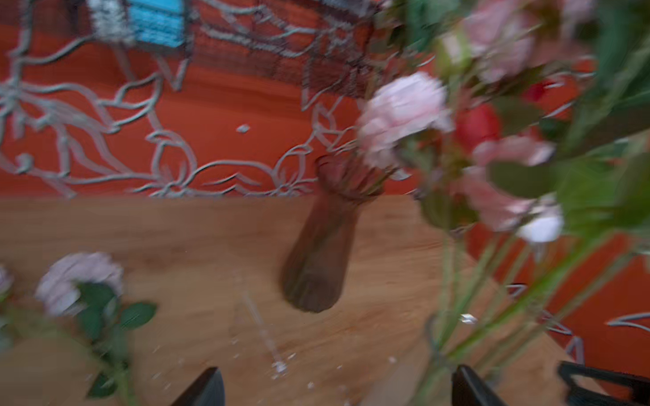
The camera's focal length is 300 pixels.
Input: Is it the spot at pixel (294, 264) or the spot at pixel (585, 303) that's farther from the camera? Tell me briefly.
Output: The spot at pixel (585, 303), I'd say.
Input: What depth does the camera see the spot at pixel (211, 35) at? (Unit: m) Tell me briefly.
Output: Somewhere near 0.494m.
Input: closer one? the spot at pixel (140, 86) / the spot at pixel (434, 127)
Answer in a sentence.
Output: The spot at pixel (434, 127) is closest.
Input: what depth is the spot at pixel (151, 16) at
(Unit: m) Answer in a sentence.
Output: The spot at pixel (151, 16) sits about 0.333m away.
Input: Check whether the distance from the camera to the spot at pixel (177, 159) exceeds 0.4m. (Y/N)
Output: Y
Input: Find the distance between the spot at pixel (434, 127) and the spot at pixel (140, 86). (Unit: m) Tell me briefly.
Output: 0.480m
